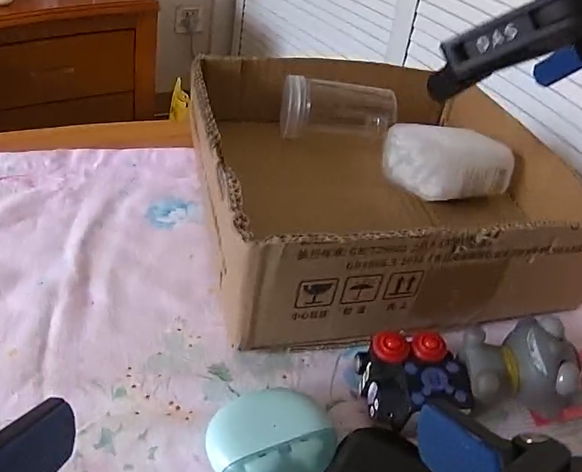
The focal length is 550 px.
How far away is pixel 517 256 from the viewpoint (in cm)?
28.8

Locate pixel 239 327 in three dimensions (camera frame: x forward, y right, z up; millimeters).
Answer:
(266, -25, -45)

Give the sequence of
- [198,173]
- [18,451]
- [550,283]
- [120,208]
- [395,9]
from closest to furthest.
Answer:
[18,451]
[550,283]
[120,208]
[198,173]
[395,9]

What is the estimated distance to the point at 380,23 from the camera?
92.7cm

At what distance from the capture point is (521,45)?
23.0 centimetres

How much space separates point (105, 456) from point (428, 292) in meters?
0.183

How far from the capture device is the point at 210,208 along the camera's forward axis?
0.323 meters

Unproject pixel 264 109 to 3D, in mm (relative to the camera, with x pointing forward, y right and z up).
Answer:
(456, -22, 108)

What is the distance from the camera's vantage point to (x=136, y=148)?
42.7 cm

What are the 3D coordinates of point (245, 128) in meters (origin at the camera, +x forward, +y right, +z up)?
(0.453, -0.038, 0.091)

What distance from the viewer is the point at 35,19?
3.045ft

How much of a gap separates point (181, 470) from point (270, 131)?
0.302 metres

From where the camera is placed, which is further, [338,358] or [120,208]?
[120,208]

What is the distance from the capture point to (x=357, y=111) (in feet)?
1.397

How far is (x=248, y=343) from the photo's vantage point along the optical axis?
27.4cm

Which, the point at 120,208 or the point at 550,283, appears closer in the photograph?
the point at 550,283

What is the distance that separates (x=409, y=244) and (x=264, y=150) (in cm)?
19.8

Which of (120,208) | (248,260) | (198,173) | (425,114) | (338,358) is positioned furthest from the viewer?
(425,114)

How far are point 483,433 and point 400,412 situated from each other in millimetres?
145

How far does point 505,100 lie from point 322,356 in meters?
0.555

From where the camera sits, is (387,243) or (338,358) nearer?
(387,243)

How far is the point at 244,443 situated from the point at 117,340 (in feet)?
0.324

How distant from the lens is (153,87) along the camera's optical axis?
3.801 ft
